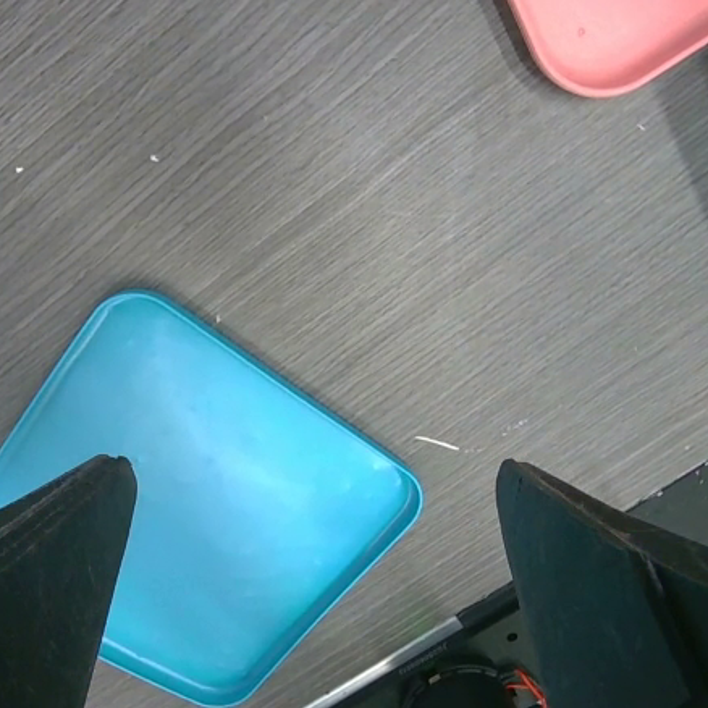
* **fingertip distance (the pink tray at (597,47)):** 22.2cm
